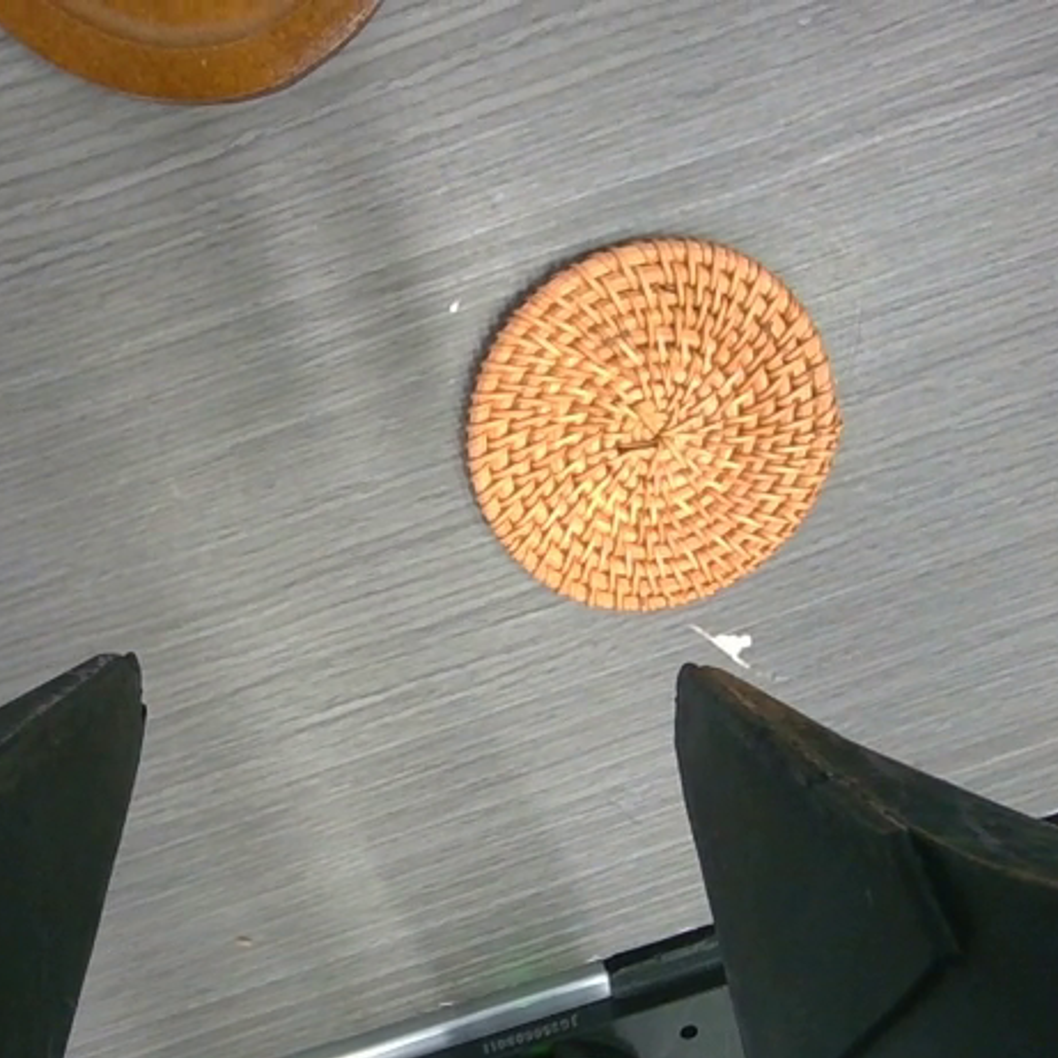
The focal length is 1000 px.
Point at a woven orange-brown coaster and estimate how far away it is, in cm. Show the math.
Position in the image: (655, 418)
Endpoints: (494, 529), (809, 319)
Span in the image = √((809 - 494)² + (529 - 319)²) = 379 px
Physical span ≈ 9.6 cm
Depth = focal length × physical span / span in the image = 1000 × 9.6 / 379 = 25.3 cm
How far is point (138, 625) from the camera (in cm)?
27.0
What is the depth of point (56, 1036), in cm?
11.6
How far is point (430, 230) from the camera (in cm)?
24.0
